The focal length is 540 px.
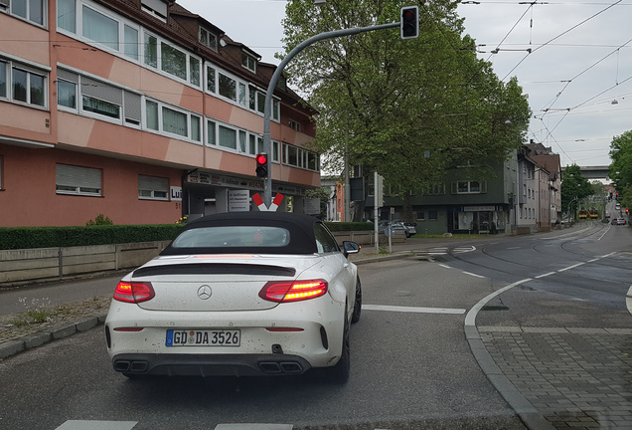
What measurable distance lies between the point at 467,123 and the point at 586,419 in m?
34.6

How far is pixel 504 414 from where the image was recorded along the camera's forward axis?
3.89 meters

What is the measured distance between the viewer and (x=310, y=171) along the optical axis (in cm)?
3938

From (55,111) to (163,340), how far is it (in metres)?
15.3

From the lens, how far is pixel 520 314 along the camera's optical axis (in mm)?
7961

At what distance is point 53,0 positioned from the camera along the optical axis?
1716cm

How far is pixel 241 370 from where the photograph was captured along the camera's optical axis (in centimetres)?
393

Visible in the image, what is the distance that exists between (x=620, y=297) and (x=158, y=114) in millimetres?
18244

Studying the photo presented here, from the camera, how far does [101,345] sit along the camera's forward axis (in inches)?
251

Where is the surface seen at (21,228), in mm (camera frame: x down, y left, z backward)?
(314, 6903, -12547)

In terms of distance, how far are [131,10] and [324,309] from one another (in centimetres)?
1963

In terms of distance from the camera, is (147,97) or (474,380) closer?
(474,380)

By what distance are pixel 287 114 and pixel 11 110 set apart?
2306cm

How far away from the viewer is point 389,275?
1441 centimetres

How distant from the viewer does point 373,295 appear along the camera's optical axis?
10398 millimetres

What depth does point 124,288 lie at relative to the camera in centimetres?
424

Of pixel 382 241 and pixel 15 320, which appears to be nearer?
pixel 15 320

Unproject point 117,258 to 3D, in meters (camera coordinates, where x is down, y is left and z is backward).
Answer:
(1.18, 5.42, -14.63)

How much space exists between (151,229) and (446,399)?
14013 mm

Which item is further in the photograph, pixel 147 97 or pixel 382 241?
pixel 382 241

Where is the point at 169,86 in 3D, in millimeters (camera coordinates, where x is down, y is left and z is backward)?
(-5508, 6274, -22922)

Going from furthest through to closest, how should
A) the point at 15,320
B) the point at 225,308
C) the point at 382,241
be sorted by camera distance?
the point at 382,241 > the point at 15,320 > the point at 225,308

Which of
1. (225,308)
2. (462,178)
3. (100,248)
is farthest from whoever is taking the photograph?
(462,178)
